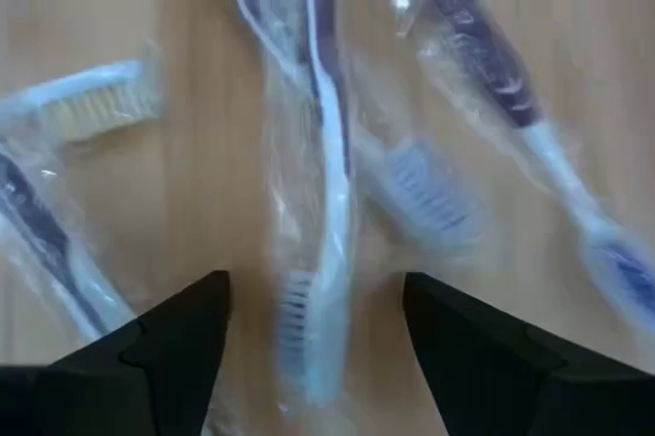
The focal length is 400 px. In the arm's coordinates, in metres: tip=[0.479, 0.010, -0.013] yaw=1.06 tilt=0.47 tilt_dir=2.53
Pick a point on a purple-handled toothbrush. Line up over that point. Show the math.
Purple-handled toothbrush: at (624, 273)
Going straight down, the gripper lands at: (318, 286)
Offset right in the picture: about 0.081 m
Offset up in the picture: about 0.003 m
Picture right, in the arm's axes = (cos(yaw), sin(yaw)) = (cos(1.06), sin(1.06)) = (0.489, 0.872)
Picture up, in the arm's axes = (-sin(yaw), cos(yaw)) = (-0.872, 0.489)
Move = offset right * picture right + offset up * picture up = 0.081 * (0.489, 0.872) + 0.003 * (-0.872, 0.489) = (0.037, 0.072) m
Goal = tip + move = (0.479, 0.010) + (0.037, 0.072) = (0.516, 0.082) m
Length of the move = sqrt(0.037^2 + 0.072^2) = 0.081 m
Lined up before the move (within 0.02 m)? 0.081 >= 0.02, so no
